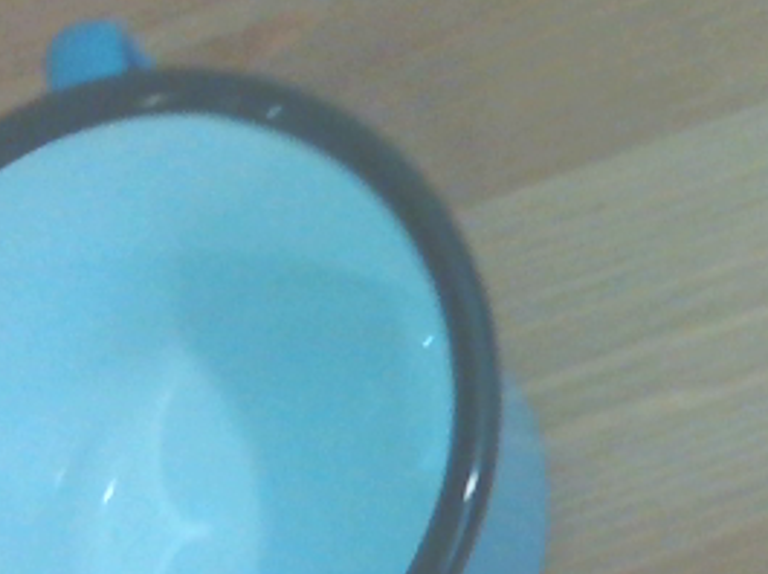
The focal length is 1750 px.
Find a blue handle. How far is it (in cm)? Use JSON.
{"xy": [99, 47], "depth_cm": 25.7}
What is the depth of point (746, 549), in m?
0.288
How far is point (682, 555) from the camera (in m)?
0.289
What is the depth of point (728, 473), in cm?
29.1
